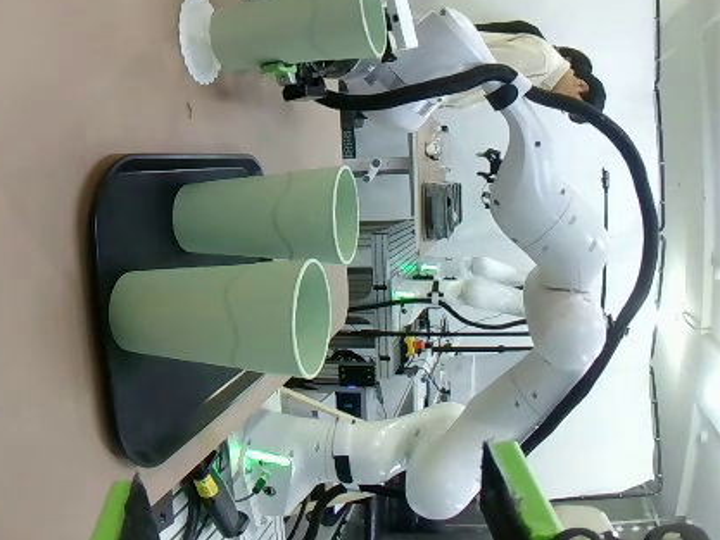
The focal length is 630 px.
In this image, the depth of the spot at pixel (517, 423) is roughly 82.2 centimetres.
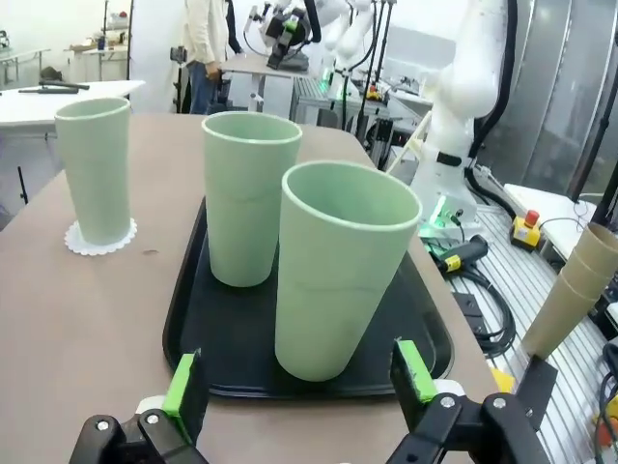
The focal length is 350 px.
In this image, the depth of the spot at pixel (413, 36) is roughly 195.0 centimetres.
